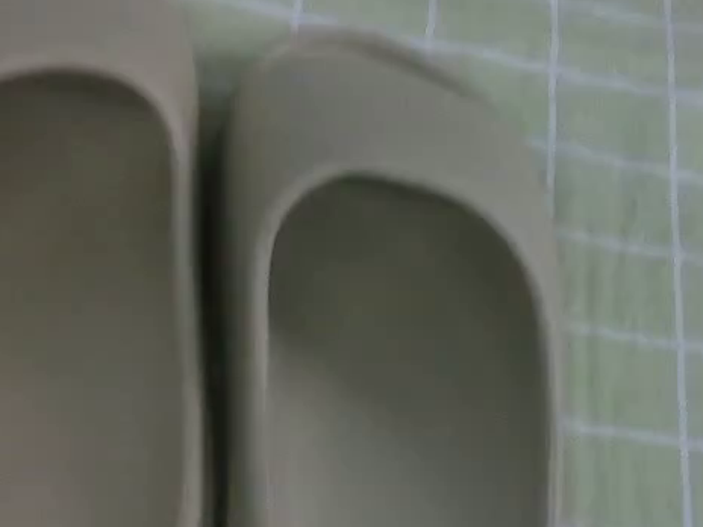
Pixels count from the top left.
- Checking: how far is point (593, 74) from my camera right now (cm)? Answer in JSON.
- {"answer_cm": 52.5}
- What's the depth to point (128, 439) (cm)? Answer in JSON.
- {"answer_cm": 38.1}
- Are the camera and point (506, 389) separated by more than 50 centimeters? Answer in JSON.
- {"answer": false}
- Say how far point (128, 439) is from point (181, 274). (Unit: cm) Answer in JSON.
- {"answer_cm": 4.7}
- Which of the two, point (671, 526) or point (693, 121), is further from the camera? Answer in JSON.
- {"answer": "point (693, 121)"}
